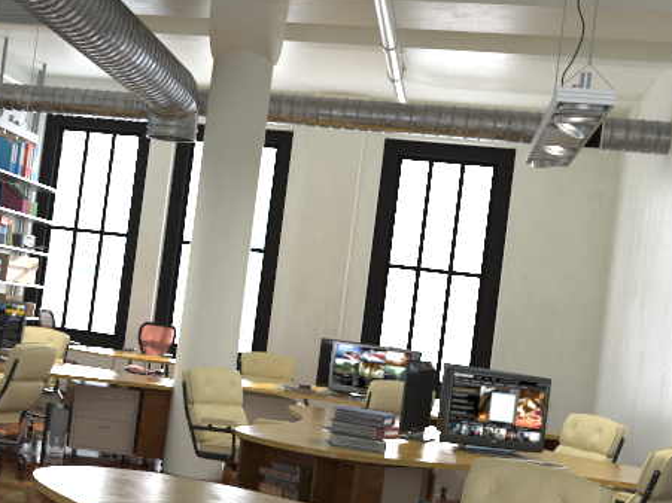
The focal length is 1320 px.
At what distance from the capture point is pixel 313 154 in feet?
59.2

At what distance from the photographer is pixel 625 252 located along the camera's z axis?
53.5 ft

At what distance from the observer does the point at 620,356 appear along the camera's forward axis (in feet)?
51.1

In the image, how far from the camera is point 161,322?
18468 millimetres

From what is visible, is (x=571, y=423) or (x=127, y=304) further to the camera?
(x=127, y=304)

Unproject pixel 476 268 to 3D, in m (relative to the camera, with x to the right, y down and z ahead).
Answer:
(2.41, 0.31, 25.93)

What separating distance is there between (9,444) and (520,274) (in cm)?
823

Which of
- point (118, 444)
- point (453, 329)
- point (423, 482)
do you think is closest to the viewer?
point (423, 482)

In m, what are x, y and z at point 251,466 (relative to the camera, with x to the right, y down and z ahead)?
(-0.53, 1.38, 8.69)

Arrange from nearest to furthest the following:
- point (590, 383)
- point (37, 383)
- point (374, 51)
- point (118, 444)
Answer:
point (37, 383)
point (118, 444)
point (374, 51)
point (590, 383)

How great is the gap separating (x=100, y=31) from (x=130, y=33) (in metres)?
0.69

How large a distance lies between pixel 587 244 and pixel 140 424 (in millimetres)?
7979

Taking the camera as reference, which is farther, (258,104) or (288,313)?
(288,313)

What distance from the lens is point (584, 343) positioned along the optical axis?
17.9 metres

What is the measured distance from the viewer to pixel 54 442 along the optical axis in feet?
37.5

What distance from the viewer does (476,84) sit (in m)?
16.6

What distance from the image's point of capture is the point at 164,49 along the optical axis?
11861 mm

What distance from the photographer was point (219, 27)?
1153 cm

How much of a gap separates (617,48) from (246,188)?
4177 mm

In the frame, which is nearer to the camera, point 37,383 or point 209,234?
point 37,383

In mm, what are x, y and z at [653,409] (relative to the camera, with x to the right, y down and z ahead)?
(2633, 1381, 12912)

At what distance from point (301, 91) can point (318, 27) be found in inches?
162

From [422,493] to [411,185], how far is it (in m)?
15.1
